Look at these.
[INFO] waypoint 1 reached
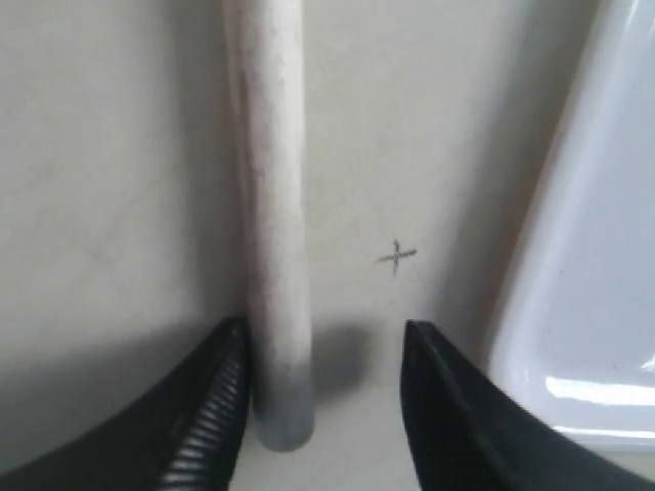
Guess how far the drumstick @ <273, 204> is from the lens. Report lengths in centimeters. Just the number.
9.6

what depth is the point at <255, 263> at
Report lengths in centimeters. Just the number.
10.1

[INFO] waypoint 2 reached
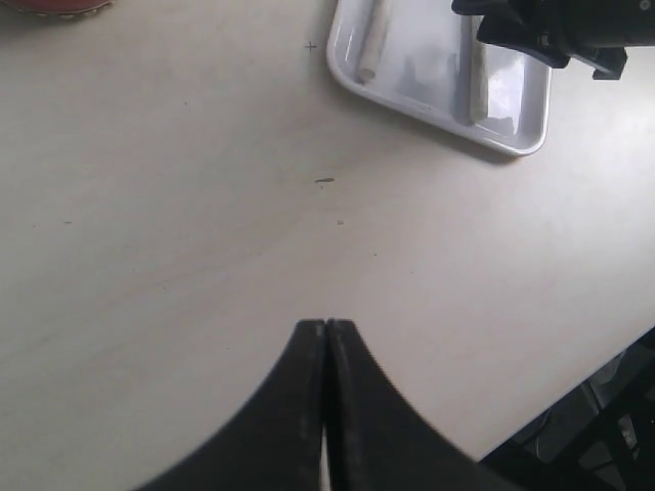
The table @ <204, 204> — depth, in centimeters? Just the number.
32.5

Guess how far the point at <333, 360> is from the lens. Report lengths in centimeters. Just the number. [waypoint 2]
9.5

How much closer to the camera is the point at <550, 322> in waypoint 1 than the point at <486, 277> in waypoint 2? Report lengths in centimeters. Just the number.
25.2

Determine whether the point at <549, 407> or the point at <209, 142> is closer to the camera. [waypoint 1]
point at <209, 142>

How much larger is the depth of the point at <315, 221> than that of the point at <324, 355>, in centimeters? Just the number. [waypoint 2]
24.9

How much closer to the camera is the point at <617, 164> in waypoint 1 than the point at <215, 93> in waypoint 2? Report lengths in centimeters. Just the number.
23.5

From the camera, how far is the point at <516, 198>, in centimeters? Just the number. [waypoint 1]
11.2

